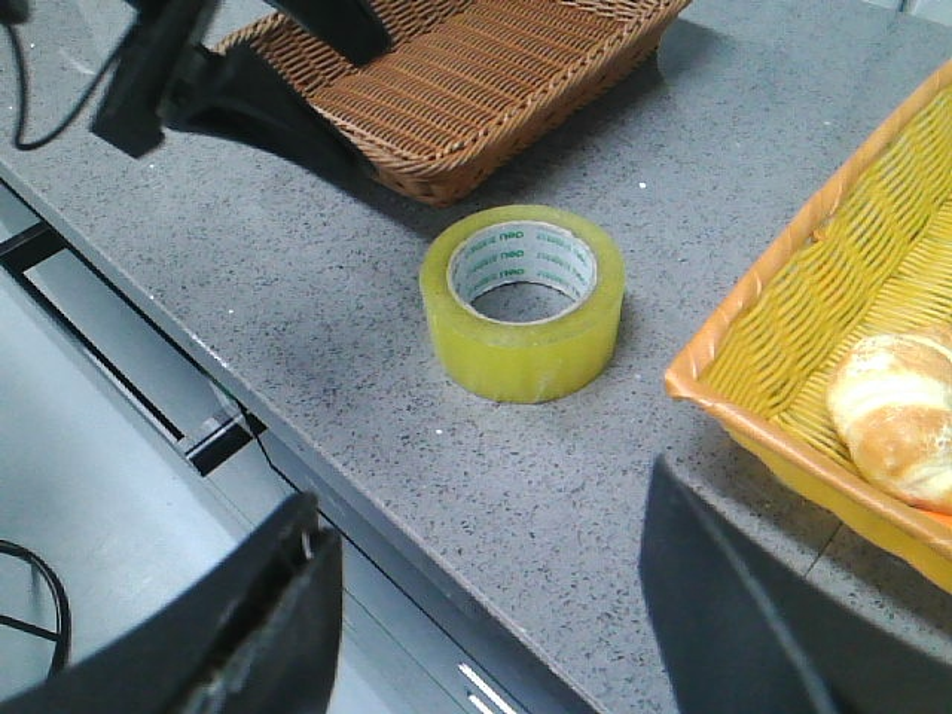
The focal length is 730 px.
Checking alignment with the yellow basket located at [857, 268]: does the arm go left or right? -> Easy: right.
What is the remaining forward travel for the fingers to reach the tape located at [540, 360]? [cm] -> About 24.3 cm.
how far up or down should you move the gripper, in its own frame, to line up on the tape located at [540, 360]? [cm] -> For the arm to point straight at the tape located at [540, 360], its up/down shift in gripper coordinates is 6.8 cm down.
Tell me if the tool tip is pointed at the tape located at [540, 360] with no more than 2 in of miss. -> no
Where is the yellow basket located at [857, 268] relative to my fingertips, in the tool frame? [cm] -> In the end effector's own frame, reaching the yellow basket located at [857, 268] takes a move of 20.8 cm to the right, 3.5 cm down and 30.0 cm forward.
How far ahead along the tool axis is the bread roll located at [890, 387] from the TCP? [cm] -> I'd say 19.3 cm.
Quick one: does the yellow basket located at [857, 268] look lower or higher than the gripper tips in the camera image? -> The yellow basket located at [857, 268] is higher in the camera image.
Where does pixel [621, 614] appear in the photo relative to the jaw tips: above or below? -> Pixel [621, 614] appears below the jaw tips in the photo.
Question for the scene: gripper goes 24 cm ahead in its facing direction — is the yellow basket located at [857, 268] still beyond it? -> yes
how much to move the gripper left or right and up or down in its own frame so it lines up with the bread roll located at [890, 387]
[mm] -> To center the bread roll located at [890, 387] on the tool axis, the gripper moves 175 mm to the right and 59 mm down.
